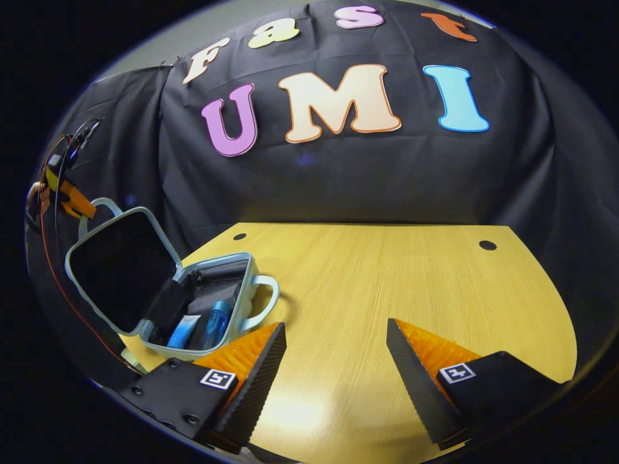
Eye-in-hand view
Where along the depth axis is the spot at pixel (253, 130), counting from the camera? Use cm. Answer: Roughly 66.4 centimeters from the viewpoint.
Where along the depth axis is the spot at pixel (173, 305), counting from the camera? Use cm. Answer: Roughly 37.3 centimeters from the viewpoint.
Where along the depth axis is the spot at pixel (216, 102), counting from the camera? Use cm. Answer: Roughly 65.2 centimeters from the viewpoint.
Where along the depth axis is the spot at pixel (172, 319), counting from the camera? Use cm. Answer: Roughly 34.4 centimeters from the viewpoint.
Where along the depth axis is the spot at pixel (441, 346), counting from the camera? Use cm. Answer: Roughly 8.4 centimeters from the viewpoint.
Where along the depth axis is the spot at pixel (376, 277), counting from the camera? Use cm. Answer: Roughly 43.6 centimeters from the viewpoint.
